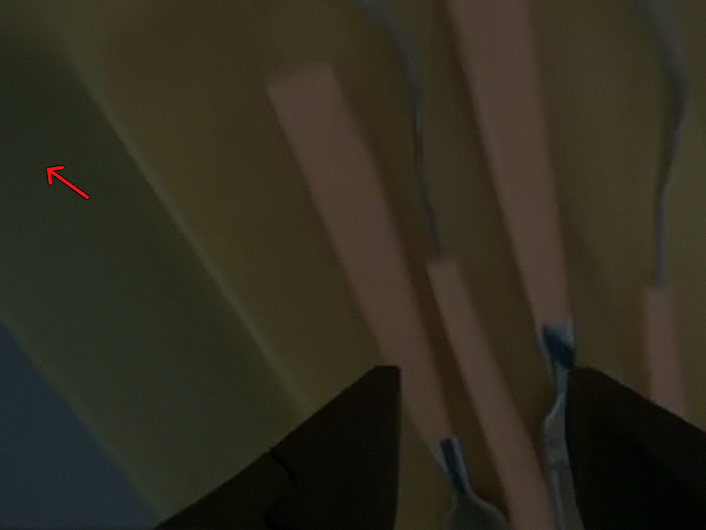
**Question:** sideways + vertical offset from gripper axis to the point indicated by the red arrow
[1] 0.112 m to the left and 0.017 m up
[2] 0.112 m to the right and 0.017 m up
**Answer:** 1

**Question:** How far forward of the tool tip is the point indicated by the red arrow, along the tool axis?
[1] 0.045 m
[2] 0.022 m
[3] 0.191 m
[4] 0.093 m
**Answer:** 4

